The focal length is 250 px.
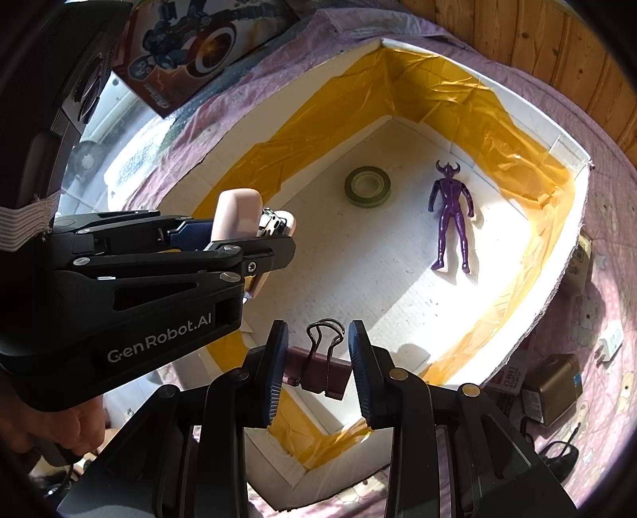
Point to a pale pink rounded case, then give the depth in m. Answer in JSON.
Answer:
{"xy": [237, 213], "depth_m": 0.116}

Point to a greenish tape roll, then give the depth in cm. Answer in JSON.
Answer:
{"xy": [366, 186], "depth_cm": 24.5}

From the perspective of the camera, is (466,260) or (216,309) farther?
(466,260)

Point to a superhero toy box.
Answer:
(191, 44)

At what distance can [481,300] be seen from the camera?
18.7 cm

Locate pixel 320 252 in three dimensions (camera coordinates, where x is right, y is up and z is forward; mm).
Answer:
(5, 12, 246)

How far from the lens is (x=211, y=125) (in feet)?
1.247

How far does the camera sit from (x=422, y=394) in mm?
64

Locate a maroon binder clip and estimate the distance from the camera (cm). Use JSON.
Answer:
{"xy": [319, 369], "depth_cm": 10.9}

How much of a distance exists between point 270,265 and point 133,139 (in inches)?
27.53

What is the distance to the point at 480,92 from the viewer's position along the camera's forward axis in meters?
0.135

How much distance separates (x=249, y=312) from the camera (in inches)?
9.75

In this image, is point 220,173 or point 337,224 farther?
point 337,224

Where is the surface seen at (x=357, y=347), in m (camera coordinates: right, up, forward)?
(0.017, -0.034, 0.097)

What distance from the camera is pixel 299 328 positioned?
22.9 centimetres

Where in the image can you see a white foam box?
(562,249)

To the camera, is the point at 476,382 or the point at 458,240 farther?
the point at 458,240

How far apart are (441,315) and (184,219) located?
211 mm

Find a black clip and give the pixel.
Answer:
(561, 456)

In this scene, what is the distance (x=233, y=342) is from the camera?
194 millimetres

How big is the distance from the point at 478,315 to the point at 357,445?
15.2 cm

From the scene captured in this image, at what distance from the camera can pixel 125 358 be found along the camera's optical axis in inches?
1.60

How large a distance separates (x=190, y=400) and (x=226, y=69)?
2.150ft
